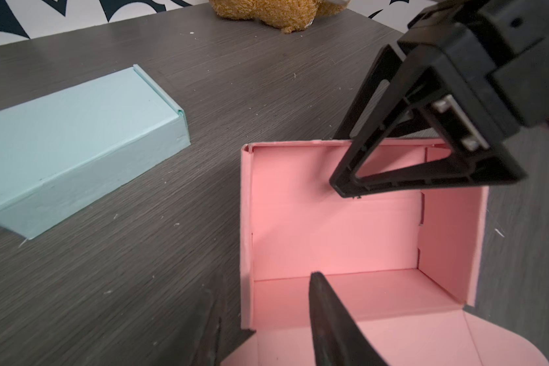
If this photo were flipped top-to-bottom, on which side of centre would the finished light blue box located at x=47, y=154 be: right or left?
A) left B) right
A
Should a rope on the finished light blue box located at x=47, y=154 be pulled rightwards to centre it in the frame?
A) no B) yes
B
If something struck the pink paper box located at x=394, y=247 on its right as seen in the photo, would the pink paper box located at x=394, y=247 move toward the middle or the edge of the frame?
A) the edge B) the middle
B
